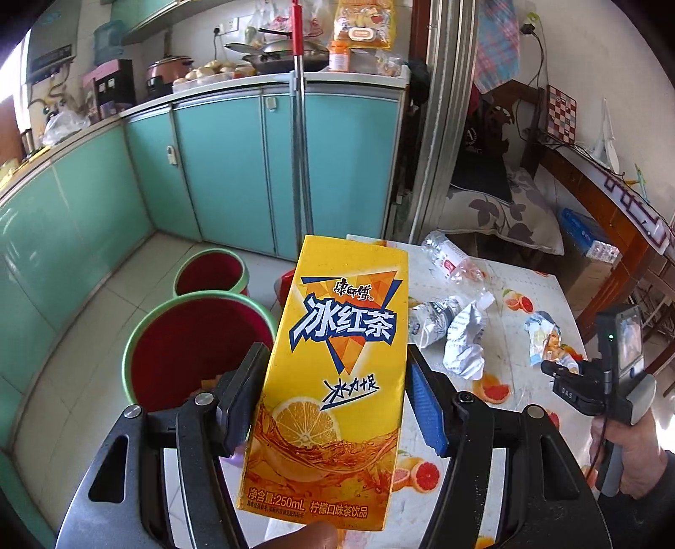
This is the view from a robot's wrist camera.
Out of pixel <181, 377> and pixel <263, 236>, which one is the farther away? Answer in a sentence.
Between pixel <181, 377> and pixel <263, 236>, the one lying at greater depth is pixel <263, 236>.
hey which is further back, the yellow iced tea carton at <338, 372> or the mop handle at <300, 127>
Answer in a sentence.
Between the yellow iced tea carton at <338, 372> and the mop handle at <300, 127>, the object deeper in the scene is the mop handle.
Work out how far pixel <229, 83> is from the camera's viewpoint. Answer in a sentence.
The depth at pixel <229, 83> is 597mm.
